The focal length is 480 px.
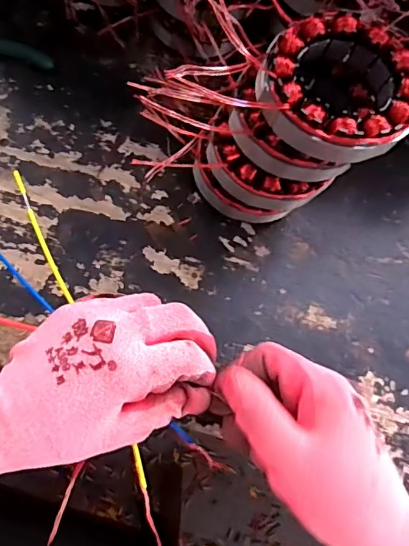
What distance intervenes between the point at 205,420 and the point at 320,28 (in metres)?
0.25

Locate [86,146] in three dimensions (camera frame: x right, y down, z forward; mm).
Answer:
(-95, -103, 361)

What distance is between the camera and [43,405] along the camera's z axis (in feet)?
0.78

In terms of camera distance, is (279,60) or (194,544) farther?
(194,544)

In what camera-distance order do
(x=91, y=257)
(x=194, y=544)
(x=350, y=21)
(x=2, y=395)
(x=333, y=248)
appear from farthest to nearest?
(x=194, y=544) → (x=333, y=248) → (x=91, y=257) → (x=350, y=21) → (x=2, y=395)

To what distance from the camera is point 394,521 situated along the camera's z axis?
0.820ft

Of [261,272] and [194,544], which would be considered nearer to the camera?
[261,272]

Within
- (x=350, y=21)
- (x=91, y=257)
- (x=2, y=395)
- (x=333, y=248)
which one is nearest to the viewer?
(x=2, y=395)

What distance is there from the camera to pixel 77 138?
0.36 meters

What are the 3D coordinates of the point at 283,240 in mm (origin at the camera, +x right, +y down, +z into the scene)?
(56, -27, 376)

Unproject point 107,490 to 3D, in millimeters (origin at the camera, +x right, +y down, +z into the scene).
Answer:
(-170, 359, 828)

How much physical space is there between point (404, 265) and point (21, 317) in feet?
0.94

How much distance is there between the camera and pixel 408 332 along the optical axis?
379 mm

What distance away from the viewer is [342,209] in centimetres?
39.2

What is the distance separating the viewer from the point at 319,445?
257mm

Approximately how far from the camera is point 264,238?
37.3 cm

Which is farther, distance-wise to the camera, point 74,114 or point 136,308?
point 74,114

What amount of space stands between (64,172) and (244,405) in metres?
0.21

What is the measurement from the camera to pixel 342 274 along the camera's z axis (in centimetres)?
37.9

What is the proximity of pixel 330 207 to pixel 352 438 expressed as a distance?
0.19 meters

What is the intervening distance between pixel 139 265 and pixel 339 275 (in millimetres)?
148

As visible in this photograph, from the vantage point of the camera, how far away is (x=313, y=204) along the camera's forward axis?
0.39m

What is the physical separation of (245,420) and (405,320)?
170 millimetres
